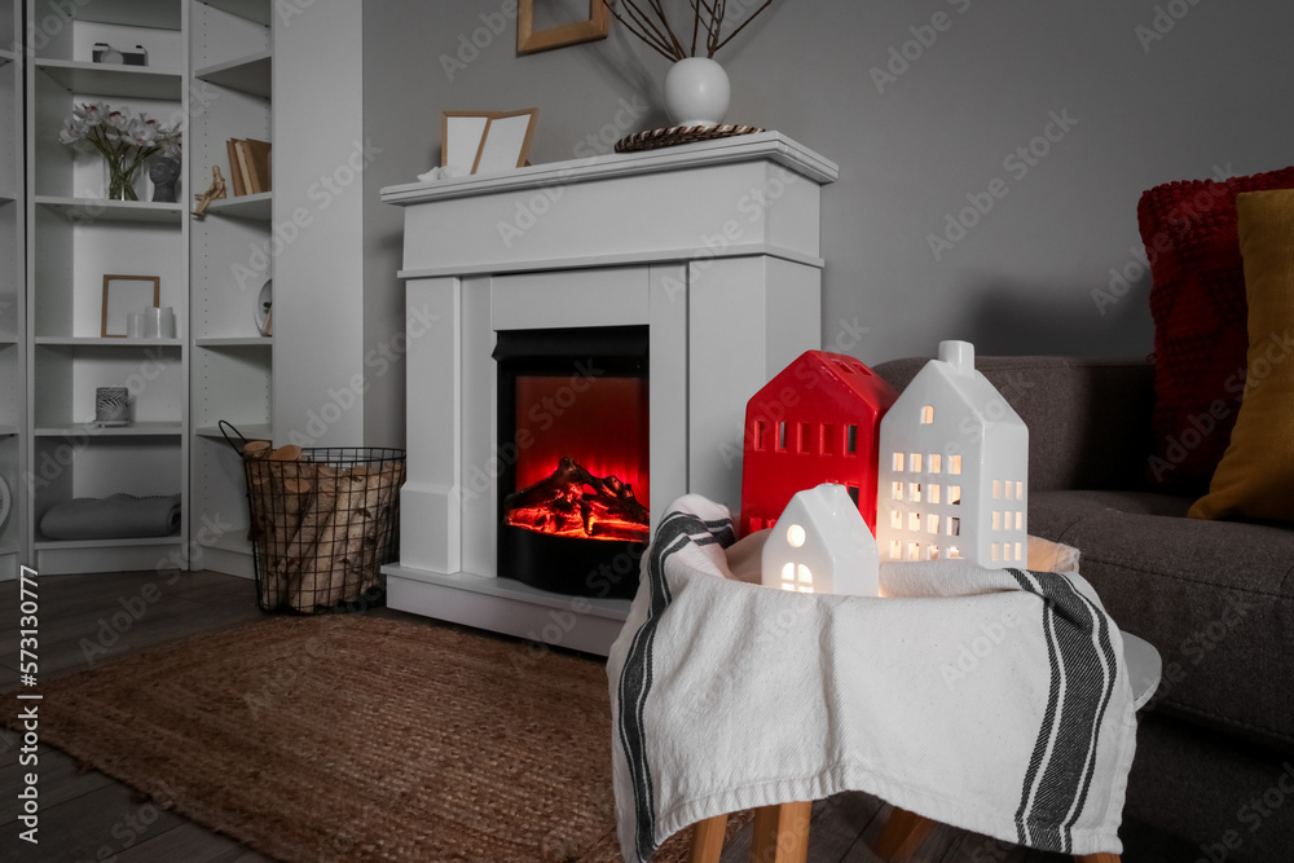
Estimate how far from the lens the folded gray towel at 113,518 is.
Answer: about 314.6 cm
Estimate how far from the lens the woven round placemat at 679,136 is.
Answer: about 226.5 cm
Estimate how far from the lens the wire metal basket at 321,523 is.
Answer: about 268.9 cm
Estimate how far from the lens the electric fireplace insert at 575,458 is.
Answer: about 251.0 cm
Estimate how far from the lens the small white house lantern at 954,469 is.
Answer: about 124.2 cm
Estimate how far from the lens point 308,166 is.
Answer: about 307.1 cm
